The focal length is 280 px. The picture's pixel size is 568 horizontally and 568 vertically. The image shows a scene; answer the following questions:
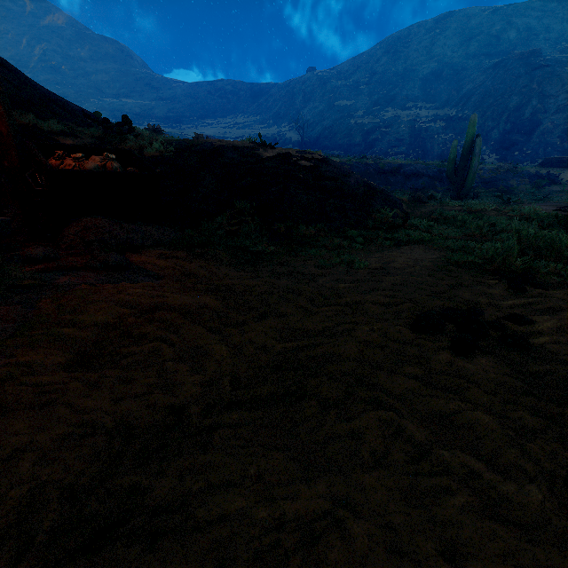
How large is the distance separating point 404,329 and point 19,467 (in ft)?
6.66

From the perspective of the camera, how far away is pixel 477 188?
2070 cm

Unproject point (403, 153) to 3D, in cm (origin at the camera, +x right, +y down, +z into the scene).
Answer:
(1740, -1909, 4141)

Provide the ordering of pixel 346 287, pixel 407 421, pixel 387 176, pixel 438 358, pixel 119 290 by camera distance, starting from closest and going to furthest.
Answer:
pixel 407 421 < pixel 438 358 < pixel 119 290 < pixel 346 287 < pixel 387 176

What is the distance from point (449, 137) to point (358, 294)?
164ft

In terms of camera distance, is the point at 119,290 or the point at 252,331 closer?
the point at 252,331

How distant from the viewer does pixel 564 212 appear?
8203 millimetres

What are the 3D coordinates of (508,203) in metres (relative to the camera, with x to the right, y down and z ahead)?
(9.36, -3.34, 11.82)

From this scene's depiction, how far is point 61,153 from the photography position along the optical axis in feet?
13.9

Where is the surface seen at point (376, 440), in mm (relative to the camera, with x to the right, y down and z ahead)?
(367, 619, 1123)

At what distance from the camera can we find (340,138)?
51.7m

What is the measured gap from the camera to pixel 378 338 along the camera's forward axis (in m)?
1.91

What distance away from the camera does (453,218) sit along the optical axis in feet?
27.8

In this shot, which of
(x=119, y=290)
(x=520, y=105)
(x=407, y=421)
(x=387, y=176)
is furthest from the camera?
(x=520, y=105)

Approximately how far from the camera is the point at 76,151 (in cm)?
452

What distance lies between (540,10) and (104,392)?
310 ft

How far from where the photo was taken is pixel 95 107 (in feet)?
255

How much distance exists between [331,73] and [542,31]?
145ft

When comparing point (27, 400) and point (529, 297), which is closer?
point (27, 400)

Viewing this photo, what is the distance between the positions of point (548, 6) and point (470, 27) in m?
13.2

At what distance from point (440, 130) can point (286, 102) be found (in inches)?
2026

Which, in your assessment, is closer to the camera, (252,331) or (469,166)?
(252,331)

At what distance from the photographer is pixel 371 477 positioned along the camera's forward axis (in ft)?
3.16
